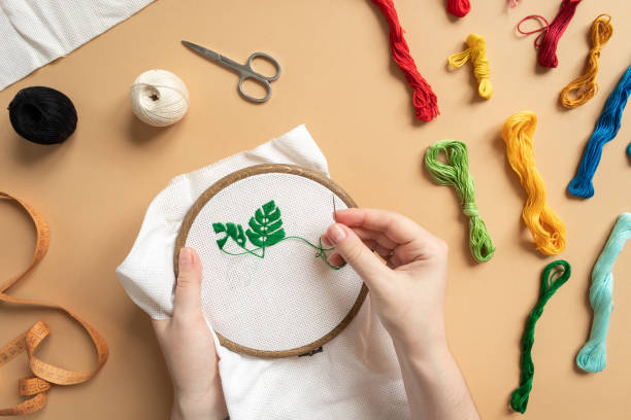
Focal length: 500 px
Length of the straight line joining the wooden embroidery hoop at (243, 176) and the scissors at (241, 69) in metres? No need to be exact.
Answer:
I get 0.11m.
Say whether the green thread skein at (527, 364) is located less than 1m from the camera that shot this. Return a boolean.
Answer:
true
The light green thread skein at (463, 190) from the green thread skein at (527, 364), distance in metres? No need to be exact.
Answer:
It comes to 0.18m.
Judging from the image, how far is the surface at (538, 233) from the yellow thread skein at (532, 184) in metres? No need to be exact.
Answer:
About 0.05m apart.
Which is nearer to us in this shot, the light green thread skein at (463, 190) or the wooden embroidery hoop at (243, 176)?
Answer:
Should be the wooden embroidery hoop.
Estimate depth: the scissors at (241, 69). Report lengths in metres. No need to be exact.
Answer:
That's 0.45m.
